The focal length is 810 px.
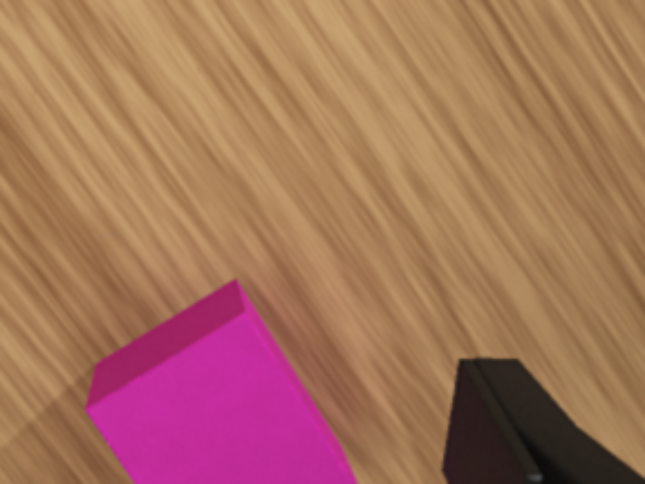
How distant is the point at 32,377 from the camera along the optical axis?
0.299m

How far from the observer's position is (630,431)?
1.140ft

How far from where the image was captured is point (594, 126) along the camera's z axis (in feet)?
1.041

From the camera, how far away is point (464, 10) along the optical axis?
29.9 centimetres
